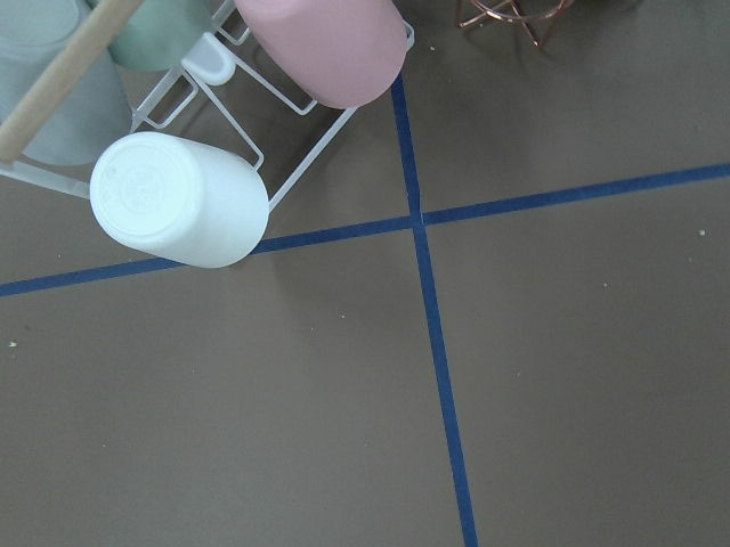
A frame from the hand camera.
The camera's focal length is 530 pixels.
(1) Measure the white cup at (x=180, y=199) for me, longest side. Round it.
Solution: 10 cm
